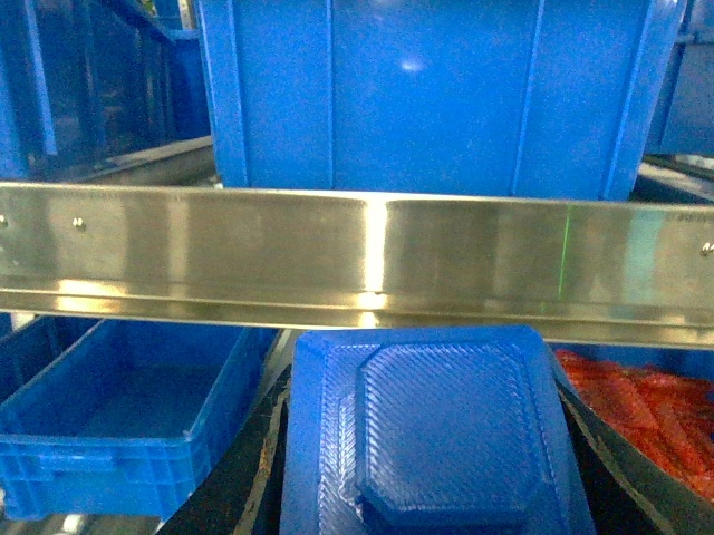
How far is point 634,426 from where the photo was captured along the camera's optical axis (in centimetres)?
77.7

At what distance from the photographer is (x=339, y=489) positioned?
64mm

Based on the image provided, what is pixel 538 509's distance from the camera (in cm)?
6.2

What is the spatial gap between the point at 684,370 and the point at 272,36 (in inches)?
39.60

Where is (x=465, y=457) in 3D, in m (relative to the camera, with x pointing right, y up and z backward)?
(0.014, -0.026, -0.065)

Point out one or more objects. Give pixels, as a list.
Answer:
- empty blue bin (124, 414)

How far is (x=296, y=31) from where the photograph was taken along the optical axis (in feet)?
0.984

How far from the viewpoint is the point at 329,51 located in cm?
30.2

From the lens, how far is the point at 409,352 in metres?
0.074

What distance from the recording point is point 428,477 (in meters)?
0.064

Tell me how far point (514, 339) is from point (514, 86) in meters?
0.278

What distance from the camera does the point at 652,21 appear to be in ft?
0.936

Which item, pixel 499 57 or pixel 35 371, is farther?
pixel 35 371

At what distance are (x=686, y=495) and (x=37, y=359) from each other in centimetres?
109.7

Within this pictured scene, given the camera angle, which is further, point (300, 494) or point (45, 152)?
point (45, 152)

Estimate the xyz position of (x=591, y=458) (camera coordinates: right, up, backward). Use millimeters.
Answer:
(34, -27, -68)

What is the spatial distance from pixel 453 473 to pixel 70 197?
0.319 metres

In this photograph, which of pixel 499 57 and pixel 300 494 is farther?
pixel 499 57
